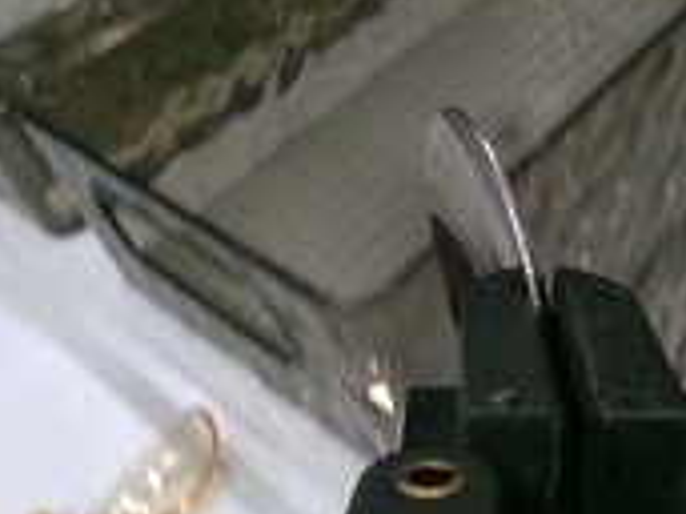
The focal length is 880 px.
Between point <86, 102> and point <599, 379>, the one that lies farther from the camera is point <86, 102>.
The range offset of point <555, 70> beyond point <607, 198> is 4.5in.
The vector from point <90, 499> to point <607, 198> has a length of 6.6in.
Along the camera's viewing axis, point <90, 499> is 10.0in out.
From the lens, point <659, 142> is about 9.3in away.
